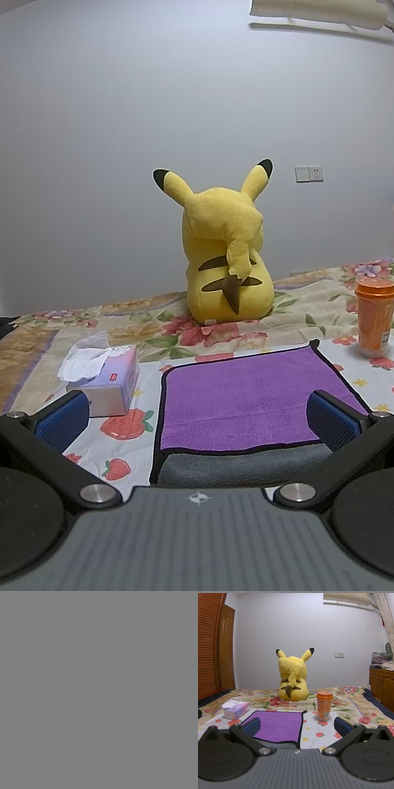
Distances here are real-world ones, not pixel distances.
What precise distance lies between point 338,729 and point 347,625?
203.1 cm

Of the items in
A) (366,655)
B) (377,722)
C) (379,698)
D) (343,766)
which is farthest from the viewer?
(366,655)

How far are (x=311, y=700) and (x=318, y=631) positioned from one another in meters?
1.352

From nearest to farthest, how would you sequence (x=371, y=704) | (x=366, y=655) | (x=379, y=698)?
1. (x=371, y=704)
2. (x=379, y=698)
3. (x=366, y=655)

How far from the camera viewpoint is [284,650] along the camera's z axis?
179.2cm

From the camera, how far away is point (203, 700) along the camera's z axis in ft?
2.275

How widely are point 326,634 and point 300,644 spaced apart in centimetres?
46.8

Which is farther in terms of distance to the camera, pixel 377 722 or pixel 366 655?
pixel 366 655

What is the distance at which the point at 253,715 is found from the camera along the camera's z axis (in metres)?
0.576

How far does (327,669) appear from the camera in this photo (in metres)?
1.776

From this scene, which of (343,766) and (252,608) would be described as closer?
(343,766)

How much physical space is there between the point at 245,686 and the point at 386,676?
240.3 cm

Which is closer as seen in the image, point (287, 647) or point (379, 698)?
point (379, 698)

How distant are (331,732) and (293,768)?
1.386ft

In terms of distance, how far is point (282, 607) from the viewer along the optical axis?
1.591 meters

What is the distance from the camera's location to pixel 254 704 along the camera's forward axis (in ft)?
2.688

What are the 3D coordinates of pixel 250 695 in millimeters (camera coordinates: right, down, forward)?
(-453, 41, 1032)

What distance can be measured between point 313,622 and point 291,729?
1783 millimetres

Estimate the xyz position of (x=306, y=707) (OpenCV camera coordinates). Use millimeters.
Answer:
(72, 107, 732)

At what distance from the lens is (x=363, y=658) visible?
1.626 m

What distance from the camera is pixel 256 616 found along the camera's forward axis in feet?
5.489

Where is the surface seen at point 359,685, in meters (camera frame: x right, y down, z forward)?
(1.130, -0.098, 1.757)

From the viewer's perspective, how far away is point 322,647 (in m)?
1.702
